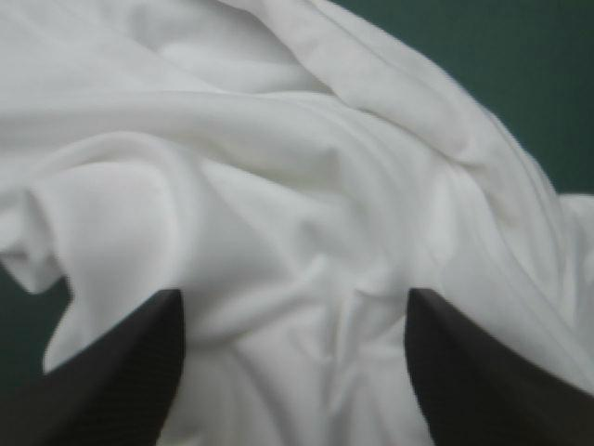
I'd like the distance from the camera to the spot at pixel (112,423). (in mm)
It's about 77 millimetres away.
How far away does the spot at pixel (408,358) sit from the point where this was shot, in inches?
Roughly 4.6 inches.
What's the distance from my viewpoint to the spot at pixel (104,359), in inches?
Close to 3.3 inches.
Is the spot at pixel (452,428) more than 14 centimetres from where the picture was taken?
nope
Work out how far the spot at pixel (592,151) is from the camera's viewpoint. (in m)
About 0.169 metres from the camera.
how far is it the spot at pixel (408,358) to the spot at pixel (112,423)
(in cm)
The distance is about 7.1 centimetres.
